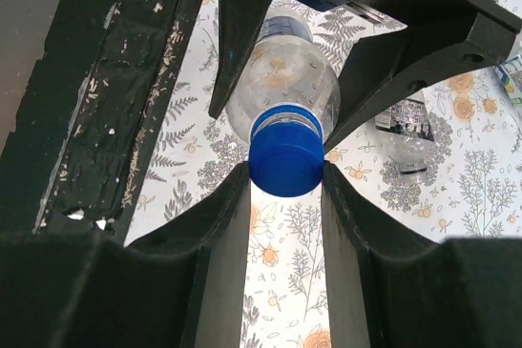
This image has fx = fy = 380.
Of the bottle located at column 283, row 105 and the round blue plastic screw cap, the camera is farther from the bottle.
The breadth of the round blue plastic screw cap is about 3 cm.
The round blue plastic screw cap located at column 285, row 153 and the bottle located at column 283, row 105 are 3 cm apart.
